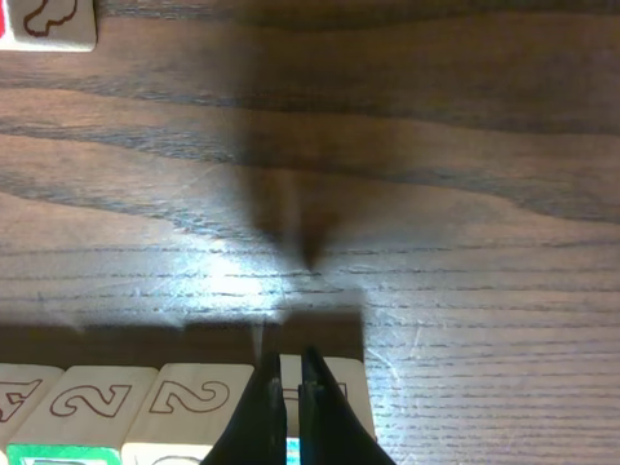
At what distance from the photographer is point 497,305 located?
11.7cm

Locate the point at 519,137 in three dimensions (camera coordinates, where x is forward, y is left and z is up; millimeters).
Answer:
(101, -49, 22)

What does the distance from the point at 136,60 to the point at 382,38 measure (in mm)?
57

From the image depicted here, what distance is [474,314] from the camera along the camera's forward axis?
0.118 meters

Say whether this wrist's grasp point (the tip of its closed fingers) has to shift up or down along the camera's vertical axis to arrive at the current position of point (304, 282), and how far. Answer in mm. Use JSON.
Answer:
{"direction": "up", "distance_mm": 21}

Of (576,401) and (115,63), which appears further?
(576,401)

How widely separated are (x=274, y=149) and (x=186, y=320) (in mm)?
57

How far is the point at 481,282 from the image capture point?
114 mm

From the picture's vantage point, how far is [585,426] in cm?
13.0

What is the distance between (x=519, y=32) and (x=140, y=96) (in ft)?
0.287

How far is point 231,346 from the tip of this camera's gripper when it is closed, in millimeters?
33

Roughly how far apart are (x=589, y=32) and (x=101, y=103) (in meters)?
0.112

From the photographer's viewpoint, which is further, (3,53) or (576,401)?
(576,401)

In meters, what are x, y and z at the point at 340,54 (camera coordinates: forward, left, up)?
(0.095, -0.007, 0.040)

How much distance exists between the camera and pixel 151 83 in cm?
9.7

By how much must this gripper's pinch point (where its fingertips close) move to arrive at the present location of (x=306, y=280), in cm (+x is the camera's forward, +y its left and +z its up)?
(2.0, -0.6, 2.1)

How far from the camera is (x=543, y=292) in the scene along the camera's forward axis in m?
0.115

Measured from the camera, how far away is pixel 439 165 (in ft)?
0.340

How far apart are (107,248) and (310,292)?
58 mm

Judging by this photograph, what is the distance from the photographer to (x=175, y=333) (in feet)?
0.401

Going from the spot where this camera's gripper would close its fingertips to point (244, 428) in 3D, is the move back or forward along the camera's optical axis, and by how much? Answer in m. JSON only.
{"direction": "back", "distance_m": 0.033}

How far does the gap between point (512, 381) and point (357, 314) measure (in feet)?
0.164

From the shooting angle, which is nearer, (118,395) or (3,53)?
(3,53)

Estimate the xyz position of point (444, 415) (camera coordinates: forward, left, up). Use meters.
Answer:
(0.130, -0.041, -0.055)

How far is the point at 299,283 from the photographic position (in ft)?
0.379
